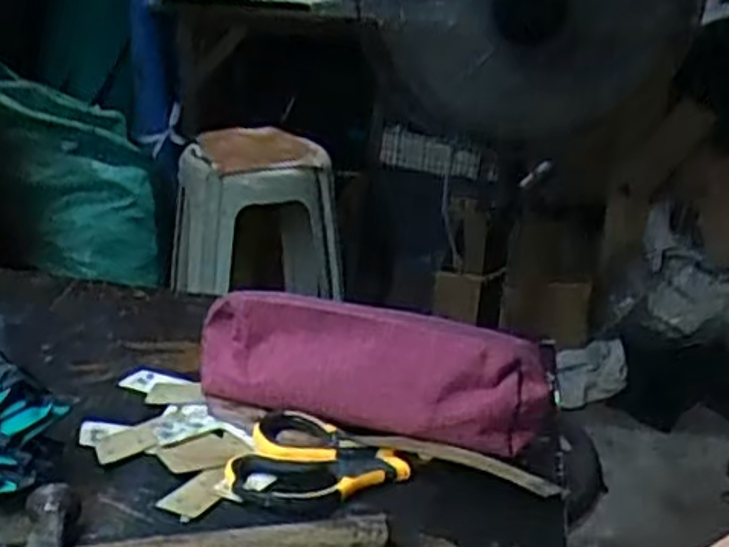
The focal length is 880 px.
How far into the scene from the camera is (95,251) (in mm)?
1930

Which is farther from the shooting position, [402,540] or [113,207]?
[113,207]

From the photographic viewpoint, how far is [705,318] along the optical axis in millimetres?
1786

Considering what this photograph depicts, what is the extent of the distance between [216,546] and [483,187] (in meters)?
1.659

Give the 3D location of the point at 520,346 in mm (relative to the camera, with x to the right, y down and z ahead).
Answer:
(96, 45, 544)

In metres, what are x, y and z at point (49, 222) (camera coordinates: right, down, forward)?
(-0.686, -0.112, 1.893)

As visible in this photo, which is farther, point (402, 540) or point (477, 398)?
point (477, 398)

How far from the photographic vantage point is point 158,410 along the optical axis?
581 mm

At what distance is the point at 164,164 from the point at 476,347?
184.2 centimetres

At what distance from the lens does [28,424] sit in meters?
0.494

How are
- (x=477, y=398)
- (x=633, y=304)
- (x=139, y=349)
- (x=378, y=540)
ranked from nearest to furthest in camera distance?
(x=378, y=540) < (x=477, y=398) < (x=139, y=349) < (x=633, y=304)

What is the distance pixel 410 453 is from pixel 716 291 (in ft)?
4.694

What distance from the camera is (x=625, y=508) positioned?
1.590 metres

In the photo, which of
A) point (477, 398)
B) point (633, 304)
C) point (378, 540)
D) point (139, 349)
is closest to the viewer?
point (378, 540)

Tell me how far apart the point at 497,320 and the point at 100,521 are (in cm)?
139.7

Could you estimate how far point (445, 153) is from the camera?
2.067 meters

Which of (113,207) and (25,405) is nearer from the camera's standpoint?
(25,405)

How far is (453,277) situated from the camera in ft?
5.690

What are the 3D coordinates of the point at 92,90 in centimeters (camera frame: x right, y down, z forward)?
(-79.5, -53.4, 254.2)

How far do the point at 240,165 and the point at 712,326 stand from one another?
992mm

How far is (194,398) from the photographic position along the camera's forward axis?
0.598 m

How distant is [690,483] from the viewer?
1.607m

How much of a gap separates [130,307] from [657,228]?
1.344m
